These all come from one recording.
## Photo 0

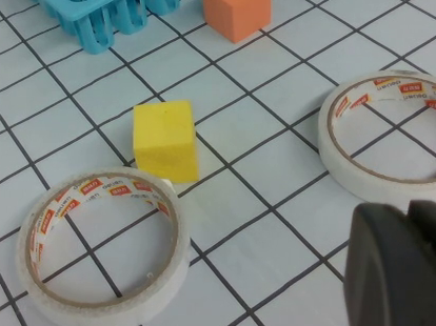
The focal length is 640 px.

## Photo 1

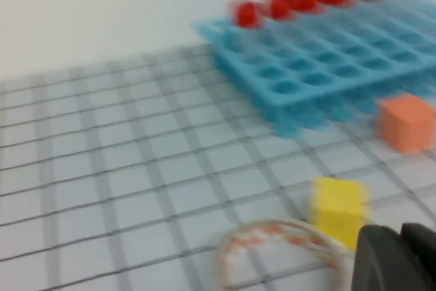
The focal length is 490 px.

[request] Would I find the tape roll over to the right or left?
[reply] right
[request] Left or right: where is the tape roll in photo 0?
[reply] left
